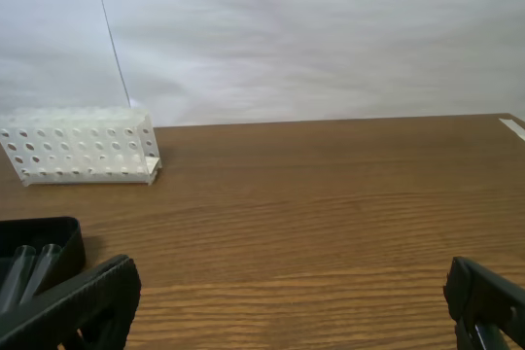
- Does the white rack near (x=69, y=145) lie left or right of the jaws?
= left
- Compute the depth of the white rack in camera coordinates. I need it in inches.
= 16.2
